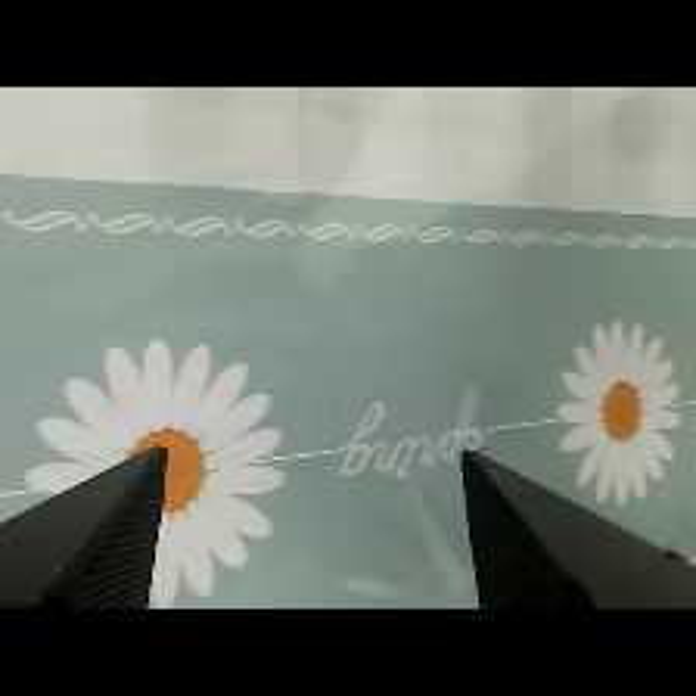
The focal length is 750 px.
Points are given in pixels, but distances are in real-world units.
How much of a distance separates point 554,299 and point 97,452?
0.955ft

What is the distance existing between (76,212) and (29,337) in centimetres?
5.8

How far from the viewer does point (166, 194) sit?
13.54 inches

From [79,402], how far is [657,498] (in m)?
0.39

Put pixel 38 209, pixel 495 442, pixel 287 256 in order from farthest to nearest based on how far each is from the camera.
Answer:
pixel 495 442
pixel 287 256
pixel 38 209

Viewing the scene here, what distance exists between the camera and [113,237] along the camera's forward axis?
331 mm

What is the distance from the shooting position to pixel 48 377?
315mm

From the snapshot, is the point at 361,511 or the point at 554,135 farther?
the point at 554,135

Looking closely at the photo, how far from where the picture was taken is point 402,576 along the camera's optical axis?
400mm

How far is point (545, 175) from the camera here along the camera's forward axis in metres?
0.47

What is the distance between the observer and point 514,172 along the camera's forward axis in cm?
45.2

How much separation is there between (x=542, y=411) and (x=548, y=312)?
2.43 inches

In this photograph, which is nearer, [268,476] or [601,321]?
[268,476]

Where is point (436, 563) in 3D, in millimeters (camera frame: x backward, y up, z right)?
(-412, -113, 62)

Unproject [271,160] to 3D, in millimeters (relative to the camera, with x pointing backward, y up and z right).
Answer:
(-371, 100, -26)

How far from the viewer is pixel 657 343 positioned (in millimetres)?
513

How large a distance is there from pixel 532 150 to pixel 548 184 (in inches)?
0.93

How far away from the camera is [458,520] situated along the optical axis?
1.381 ft

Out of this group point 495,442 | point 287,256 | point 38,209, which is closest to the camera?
point 38,209

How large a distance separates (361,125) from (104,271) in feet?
0.53

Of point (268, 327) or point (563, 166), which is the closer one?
point (268, 327)

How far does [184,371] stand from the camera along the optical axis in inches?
13.53

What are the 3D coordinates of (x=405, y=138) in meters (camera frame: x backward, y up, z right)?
(-0.412, 0.123, 0.045)
